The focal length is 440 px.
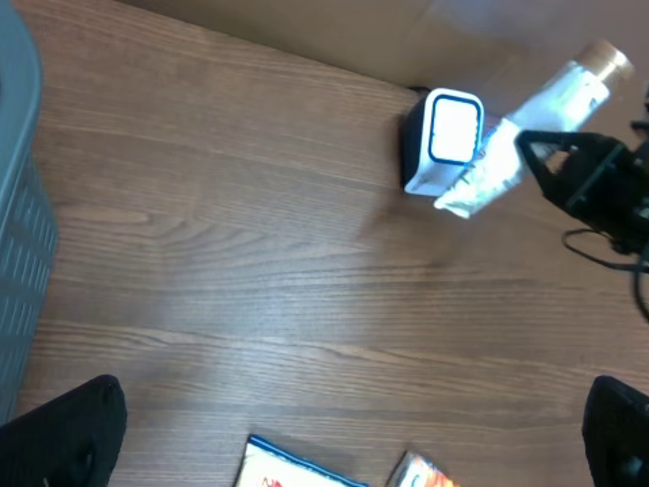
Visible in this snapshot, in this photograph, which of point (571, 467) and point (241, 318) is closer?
point (241, 318)

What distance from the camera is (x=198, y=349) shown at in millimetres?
477

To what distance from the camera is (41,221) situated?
0.36m

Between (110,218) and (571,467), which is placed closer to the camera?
(110,218)

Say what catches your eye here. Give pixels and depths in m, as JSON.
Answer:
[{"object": "scanner", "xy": [452, 135], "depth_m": 0.552}]

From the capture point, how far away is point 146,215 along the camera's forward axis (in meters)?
0.49

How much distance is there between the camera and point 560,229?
686 mm

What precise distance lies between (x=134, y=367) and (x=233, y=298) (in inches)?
4.73

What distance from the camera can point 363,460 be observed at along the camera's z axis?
1.672ft

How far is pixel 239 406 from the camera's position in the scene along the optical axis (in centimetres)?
47.9

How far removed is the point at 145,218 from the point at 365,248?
26.2 cm

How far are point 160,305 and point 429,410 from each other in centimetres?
34.8

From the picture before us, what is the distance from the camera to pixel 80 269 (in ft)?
1.50

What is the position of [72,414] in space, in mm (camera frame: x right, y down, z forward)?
(-45, 30, 80)

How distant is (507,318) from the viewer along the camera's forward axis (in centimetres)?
61.7

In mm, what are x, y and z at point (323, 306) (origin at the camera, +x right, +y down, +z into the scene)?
(0, 76, 532)

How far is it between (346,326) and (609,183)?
319 millimetres

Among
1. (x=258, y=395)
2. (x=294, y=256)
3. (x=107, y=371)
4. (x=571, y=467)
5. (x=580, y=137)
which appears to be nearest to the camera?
(x=580, y=137)
